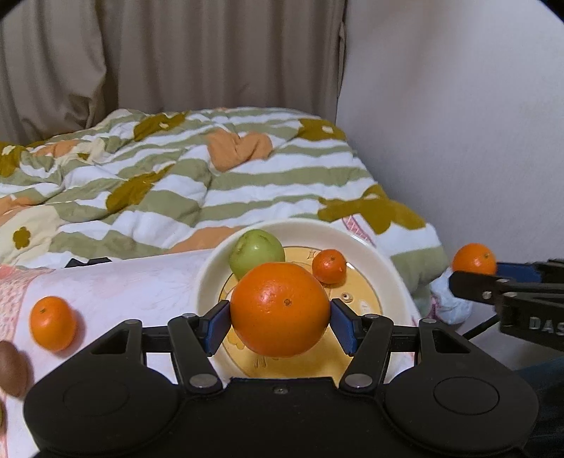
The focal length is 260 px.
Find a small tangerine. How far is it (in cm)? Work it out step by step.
Pixel: (329, 266)
Edge pixels: (329, 249), (329, 287)
Size in pixels = 287 - 249 = 38 px
Real size ≈ 3.9 cm
Depth = focal length * real size / size in pixels = 260 * 3.9 / 38 = 26.7 cm
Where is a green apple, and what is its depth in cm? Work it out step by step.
Pixel: (256, 250)
Edge pixels: (228, 261), (279, 241)
Size in pixels = sqrt((279 - 228)^2 + (261 - 241)^2) = 55 px
Real size ≈ 5.1 cm
Depth = focal length * real size / size in pixels = 260 * 5.1 / 55 = 24.1 cm
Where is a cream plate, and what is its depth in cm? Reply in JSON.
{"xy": [381, 261], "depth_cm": 26.4}
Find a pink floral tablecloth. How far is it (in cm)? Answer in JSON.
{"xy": [141, 282], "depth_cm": 25.7}
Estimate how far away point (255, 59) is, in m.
1.022
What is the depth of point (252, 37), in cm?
92.3
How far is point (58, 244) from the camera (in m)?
0.487
